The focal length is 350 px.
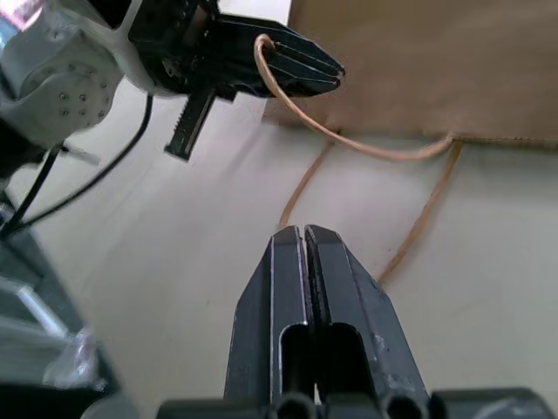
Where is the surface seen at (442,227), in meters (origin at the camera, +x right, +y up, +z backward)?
(0.074, -0.008, -0.150)

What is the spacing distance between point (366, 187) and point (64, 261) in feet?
0.874

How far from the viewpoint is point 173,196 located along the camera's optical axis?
0.264 meters

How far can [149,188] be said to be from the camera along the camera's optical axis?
28.8 cm

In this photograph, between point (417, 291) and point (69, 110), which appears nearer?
point (417, 291)

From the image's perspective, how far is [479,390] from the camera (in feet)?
0.157

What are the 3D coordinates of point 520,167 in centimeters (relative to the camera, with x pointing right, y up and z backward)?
(10.5, 1.8, -14.5)

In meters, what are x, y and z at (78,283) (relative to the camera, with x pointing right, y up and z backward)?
(-0.155, -0.058, -0.271)

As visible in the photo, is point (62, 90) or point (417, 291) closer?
point (417, 291)

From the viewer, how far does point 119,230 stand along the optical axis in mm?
280

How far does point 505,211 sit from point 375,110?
8.5 cm

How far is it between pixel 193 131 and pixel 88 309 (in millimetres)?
158

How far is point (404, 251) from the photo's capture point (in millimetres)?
153

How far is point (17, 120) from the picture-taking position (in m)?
0.210

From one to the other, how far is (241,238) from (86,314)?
134 mm

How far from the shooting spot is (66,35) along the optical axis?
19.1 cm

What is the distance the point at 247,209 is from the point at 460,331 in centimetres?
13.3

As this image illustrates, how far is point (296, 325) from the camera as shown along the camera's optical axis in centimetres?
6.2

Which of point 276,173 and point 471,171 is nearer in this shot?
point 471,171

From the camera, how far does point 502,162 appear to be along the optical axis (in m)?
0.149

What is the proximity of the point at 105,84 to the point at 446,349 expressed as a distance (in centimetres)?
24.9
